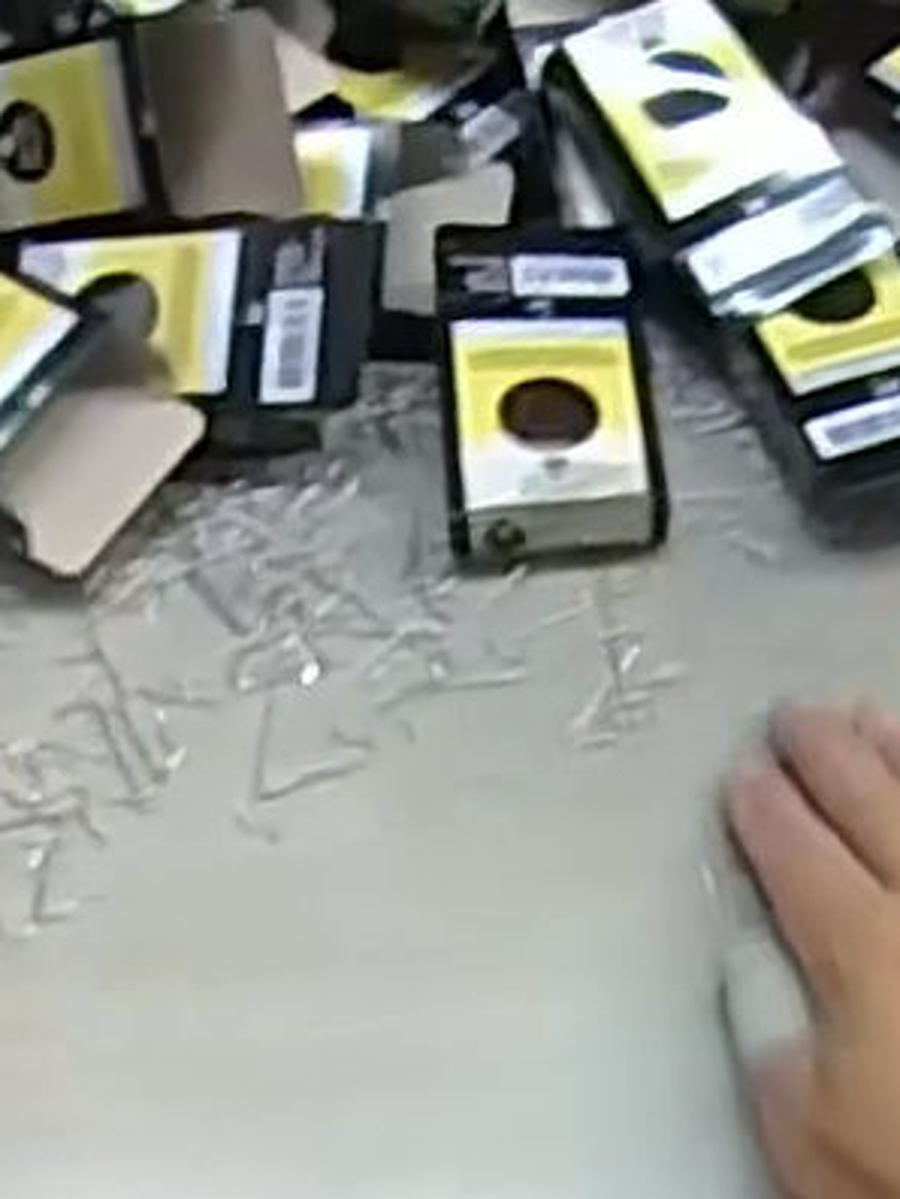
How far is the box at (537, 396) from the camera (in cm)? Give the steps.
Endpoints: (541, 226), (560, 558)
Physical span ≈ 8.8 cm
Span in the image = √((560 − 541)² + (558 − 226)²) = 333 px
Focal length ≈ 2180 px
Distance from the camera = focal length × physical span / span in the image = 2180 × 8.8 / 333 = 57.6 cm
